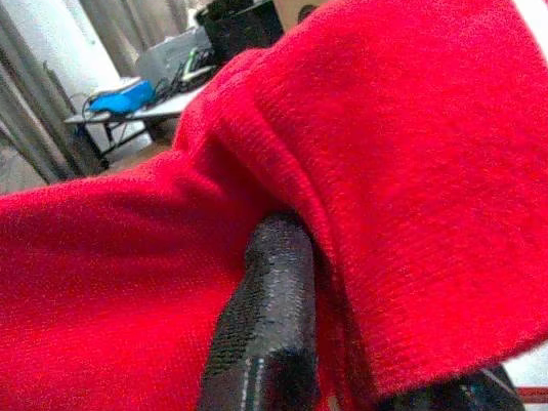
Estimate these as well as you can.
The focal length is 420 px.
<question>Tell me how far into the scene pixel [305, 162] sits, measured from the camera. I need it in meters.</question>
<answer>Maybe 0.077 m.</answer>
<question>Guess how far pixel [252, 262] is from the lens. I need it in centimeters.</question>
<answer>Maybe 7.7 cm.</answer>
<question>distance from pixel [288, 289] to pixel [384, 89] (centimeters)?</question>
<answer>Straight line: 3.7 cm.</answer>
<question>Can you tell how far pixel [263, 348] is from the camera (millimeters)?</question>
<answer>It's 57 mm away.</answer>
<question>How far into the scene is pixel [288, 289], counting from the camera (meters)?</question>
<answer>About 0.066 m from the camera.</answer>
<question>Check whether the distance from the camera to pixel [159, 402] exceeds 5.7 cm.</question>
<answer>yes</answer>
